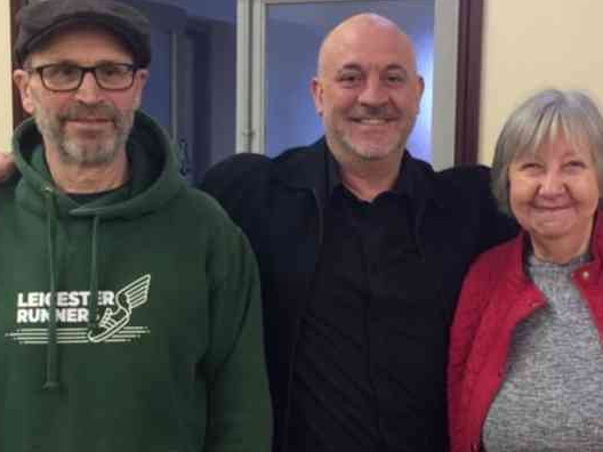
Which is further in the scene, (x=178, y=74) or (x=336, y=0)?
(x=178, y=74)

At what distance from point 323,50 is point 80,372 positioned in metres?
0.83

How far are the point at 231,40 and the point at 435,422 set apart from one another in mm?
3995

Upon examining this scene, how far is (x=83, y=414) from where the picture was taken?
4.36 ft

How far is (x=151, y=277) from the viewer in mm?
1378

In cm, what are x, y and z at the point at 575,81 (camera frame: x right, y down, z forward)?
(83, -44, 244)

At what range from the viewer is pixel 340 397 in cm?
157

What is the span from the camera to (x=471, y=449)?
56.0 inches

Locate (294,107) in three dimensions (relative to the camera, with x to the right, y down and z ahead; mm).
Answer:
(-28, -448, 3104)

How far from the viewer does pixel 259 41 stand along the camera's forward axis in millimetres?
3038

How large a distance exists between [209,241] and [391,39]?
59 cm

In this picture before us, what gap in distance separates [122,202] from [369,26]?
0.64m

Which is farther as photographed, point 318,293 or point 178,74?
point 178,74

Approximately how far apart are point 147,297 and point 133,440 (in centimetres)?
23

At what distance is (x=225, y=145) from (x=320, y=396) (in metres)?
3.69

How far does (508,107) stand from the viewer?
254 cm

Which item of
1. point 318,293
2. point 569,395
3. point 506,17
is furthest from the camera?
point 506,17

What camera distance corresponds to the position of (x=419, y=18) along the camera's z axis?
9.15 feet

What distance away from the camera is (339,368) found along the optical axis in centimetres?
157

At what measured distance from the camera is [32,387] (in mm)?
1329

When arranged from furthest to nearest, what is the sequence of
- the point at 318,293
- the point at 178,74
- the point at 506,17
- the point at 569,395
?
the point at 178,74, the point at 506,17, the point at 318,293, the point at 569,395

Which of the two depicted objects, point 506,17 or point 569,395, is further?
point 506,17

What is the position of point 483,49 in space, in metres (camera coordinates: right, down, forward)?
(0.57, -0.55, 2.53)
